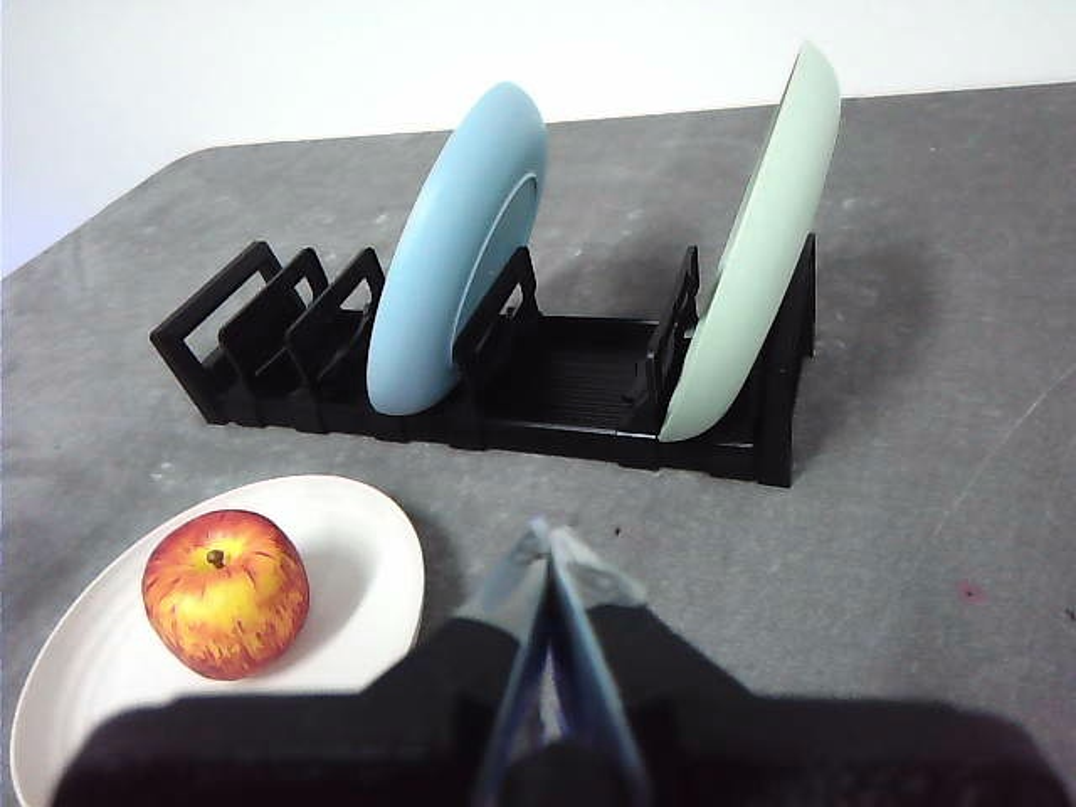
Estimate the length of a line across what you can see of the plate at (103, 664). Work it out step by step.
Real size: about 19.7 cm
Edge pixels: (21, 692), (417, 544)
Apparent size = sqrt((417 - 21)^2 + (692 - 544)^2) = 423 px
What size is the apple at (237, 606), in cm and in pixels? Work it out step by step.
Real size: about 7.6 cm
Edge pixels: (178, 527), (275, 656)
Apparent size = sqrt((275 - 178)^2 + (656 - 527)^2) = 161 px
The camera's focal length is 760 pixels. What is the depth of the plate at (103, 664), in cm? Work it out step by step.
Distance from the camera = focal length * real size / apparent size = 760 * 19.7 / 423 = 35.4 cm
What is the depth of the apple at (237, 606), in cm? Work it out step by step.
Distance from the camera = focal length * real size / apparent size = 760 * 7.6 / 161 = 35.9 cm
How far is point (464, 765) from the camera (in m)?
0.06
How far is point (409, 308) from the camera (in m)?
0.35
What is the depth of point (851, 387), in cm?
42.9
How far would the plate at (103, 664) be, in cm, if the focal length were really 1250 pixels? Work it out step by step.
Distance from the camera = focal length * real size / apparent size = 1250 * 19.7 / 423 = 58.2 cm
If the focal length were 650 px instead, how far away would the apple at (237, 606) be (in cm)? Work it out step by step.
Distance from the camera = focal length * real size / apparent size = 650 * 7.6 / 161 = 30.7 cm
